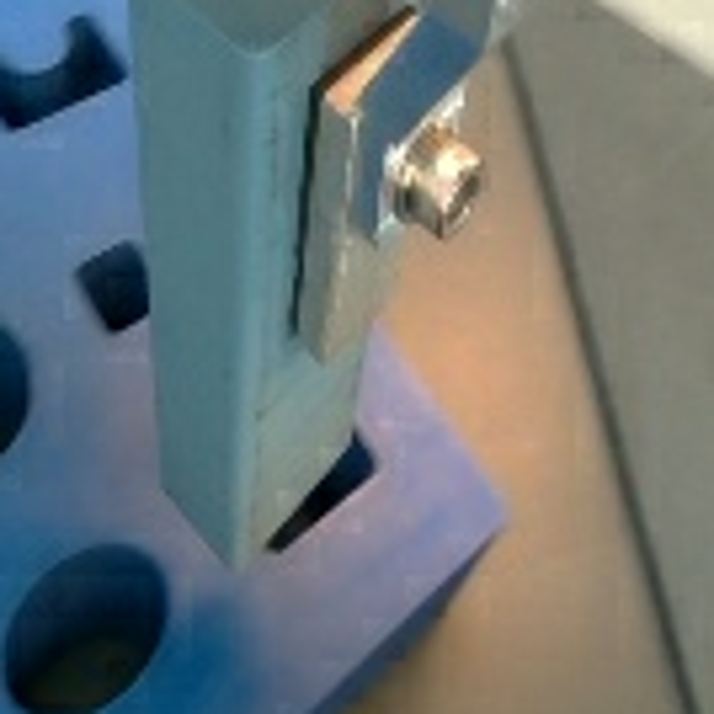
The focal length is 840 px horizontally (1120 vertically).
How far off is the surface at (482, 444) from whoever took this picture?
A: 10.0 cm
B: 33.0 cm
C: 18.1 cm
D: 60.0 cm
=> B
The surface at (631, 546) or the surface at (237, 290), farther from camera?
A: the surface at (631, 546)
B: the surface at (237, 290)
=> A
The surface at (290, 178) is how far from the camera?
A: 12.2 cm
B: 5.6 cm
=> A
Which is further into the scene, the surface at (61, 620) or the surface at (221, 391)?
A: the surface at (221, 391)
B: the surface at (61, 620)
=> B
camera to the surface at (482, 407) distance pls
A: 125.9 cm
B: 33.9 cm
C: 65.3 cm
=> B
